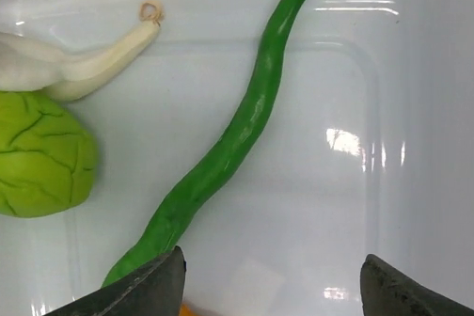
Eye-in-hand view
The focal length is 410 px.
range to the lime-green fruit from gripper tips: 13.8 cm
L/R offset from the jaws to the long green pepper: 3.4 cm left
lateral move to align with the pale white toy vegetable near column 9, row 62: 13.5 cm left
estimated depth of the pale white toy vegetable: 20.5 cm
